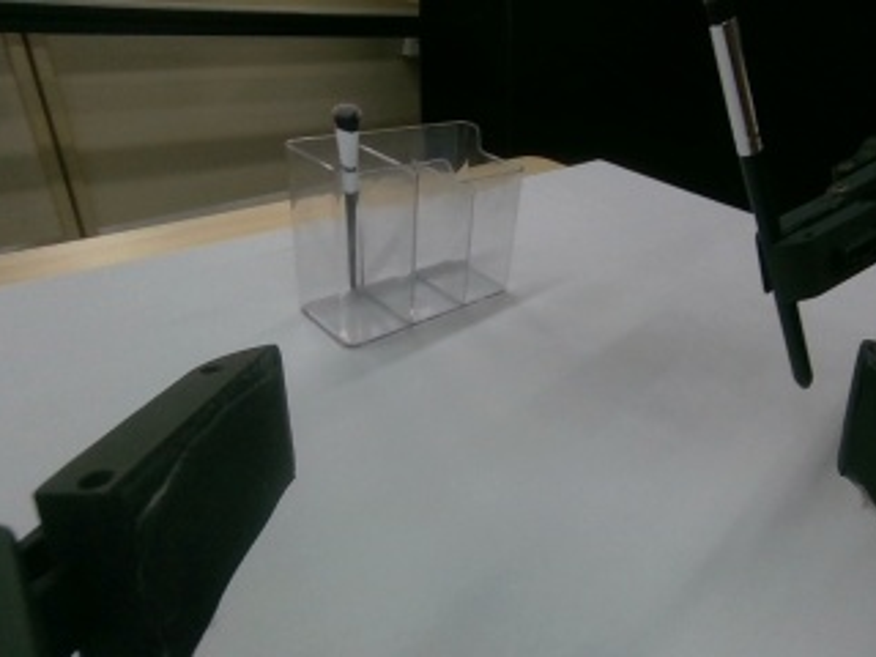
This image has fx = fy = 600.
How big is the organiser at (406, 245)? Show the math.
True size ≈ 13.2 cm
Opposite edges: (296, 245), (517, 221)
Size in pixels = √((517 − 296)² + (245 − 221)²) = 222 px
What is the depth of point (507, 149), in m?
1.57
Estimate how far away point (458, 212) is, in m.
0.34
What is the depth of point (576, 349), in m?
0.36
